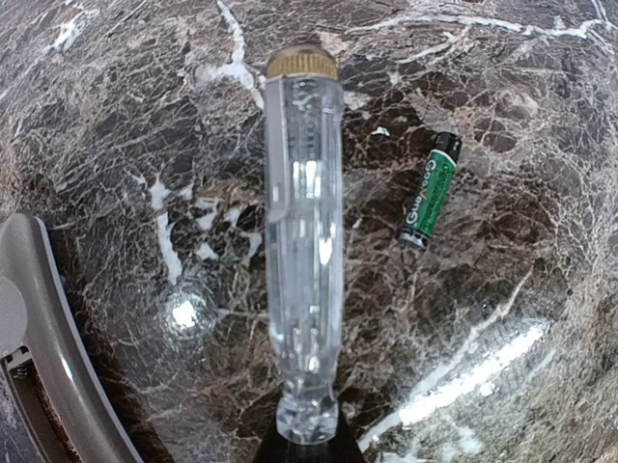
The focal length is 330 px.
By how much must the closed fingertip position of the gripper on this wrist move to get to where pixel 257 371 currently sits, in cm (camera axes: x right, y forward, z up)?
(-1.7, 1.3, 0.6)

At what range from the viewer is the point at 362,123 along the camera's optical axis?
0.116 meters

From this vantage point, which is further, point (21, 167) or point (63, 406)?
point (21, 167)

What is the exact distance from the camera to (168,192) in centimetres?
11.6

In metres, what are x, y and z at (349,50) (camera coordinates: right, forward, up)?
(0.020, 0.120, 0.074)

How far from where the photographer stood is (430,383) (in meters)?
0.102

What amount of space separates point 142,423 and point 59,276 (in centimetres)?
7.0

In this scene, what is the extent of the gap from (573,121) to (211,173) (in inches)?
6.37

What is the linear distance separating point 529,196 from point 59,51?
0.243m

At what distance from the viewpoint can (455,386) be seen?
10.1 centimetres

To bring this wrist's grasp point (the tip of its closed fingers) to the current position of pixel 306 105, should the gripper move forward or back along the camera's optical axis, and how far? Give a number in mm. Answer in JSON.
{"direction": "back", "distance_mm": 42}

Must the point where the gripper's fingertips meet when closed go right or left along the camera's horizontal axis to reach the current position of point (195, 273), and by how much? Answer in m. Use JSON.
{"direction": "left", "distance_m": 0.039}

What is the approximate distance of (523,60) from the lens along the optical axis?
117 mm

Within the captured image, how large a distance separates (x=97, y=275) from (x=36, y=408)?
0.066 metres

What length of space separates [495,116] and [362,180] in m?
0.065

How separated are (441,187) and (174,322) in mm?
103

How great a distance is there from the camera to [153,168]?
0.386 feet

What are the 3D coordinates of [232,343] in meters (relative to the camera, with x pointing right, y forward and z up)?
(-0.023, 0.108, -0.038)

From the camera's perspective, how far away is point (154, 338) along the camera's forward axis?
109 mm

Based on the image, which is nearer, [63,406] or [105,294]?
[63,406]

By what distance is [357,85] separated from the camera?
0.387 feet

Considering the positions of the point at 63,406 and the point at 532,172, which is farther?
the point at 532,172

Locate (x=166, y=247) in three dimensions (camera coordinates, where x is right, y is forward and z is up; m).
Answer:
(-0.049, 0.113, -0.005)

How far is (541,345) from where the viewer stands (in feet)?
0.330

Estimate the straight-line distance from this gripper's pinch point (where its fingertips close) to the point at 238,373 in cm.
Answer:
2.8
